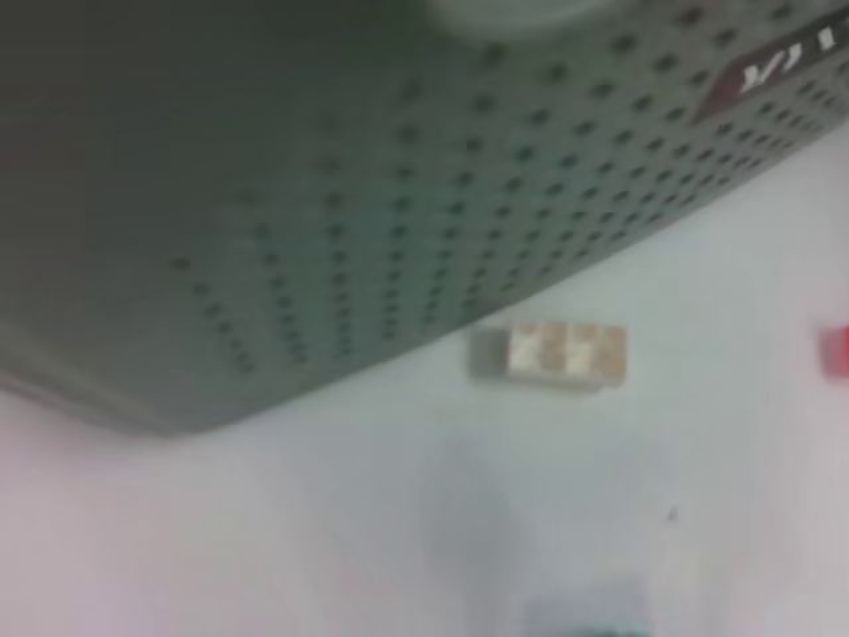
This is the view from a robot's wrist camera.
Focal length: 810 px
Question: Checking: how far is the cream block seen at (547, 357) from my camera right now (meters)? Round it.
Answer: Estimated at 0.22 m.

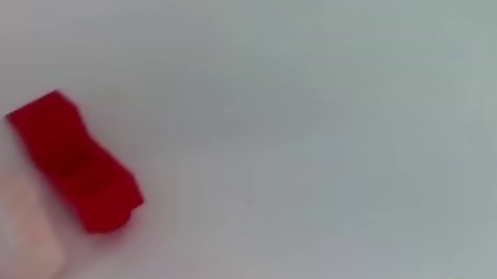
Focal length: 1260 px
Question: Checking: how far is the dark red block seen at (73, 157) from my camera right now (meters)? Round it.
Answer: Estimated at 0.33 m.

